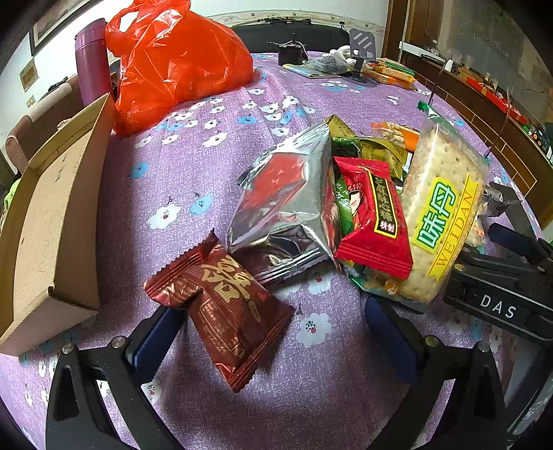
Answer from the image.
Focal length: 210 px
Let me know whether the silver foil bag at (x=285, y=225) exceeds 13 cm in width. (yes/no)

No

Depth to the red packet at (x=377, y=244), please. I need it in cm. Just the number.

7.9

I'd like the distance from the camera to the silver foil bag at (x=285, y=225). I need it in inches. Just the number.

3.8

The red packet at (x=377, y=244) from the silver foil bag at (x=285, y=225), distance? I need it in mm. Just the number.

41

